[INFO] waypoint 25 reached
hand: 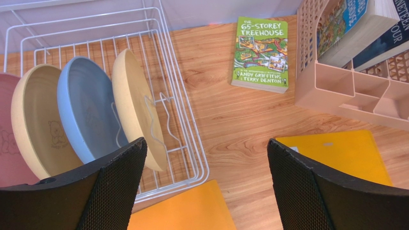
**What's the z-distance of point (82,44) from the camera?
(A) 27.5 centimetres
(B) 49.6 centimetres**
B

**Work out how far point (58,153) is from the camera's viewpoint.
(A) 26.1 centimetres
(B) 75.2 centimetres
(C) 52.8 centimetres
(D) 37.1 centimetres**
A

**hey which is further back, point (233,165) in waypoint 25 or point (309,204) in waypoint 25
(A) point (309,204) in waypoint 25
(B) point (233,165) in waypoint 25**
B

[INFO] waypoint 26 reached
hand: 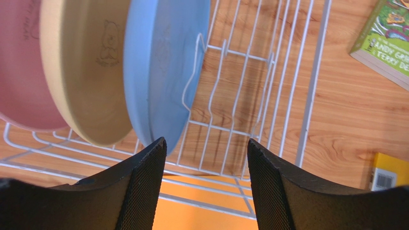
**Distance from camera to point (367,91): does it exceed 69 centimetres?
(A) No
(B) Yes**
A

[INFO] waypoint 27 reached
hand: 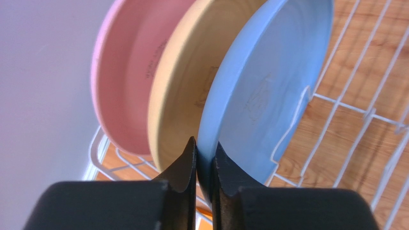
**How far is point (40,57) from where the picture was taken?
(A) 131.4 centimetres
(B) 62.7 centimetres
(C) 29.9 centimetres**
C

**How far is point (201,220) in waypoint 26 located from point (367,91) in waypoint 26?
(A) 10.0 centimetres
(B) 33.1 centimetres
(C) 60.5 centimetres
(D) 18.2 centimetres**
B

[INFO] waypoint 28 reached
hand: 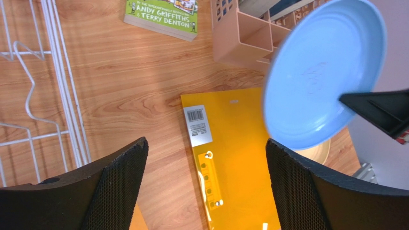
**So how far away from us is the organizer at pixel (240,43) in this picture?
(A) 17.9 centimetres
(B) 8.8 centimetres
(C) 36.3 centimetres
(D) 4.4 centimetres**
C

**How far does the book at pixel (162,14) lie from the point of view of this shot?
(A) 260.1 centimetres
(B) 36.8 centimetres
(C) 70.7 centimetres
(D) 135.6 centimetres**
B

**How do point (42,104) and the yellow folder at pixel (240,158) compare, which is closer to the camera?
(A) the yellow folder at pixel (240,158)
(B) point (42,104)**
B

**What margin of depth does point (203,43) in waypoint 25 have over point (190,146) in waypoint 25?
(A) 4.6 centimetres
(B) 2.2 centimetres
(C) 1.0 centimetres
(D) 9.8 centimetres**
D

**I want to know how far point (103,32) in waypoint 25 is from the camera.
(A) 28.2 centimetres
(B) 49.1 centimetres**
B

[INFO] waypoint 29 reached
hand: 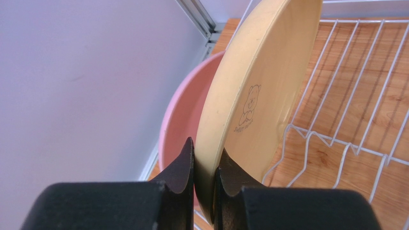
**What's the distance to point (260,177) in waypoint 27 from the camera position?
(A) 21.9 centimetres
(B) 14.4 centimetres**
A

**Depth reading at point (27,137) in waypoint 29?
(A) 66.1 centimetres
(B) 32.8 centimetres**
B

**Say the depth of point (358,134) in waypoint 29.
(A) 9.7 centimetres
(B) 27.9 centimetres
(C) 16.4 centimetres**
B

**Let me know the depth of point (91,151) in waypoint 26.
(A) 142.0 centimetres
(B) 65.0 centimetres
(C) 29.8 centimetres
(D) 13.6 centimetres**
C

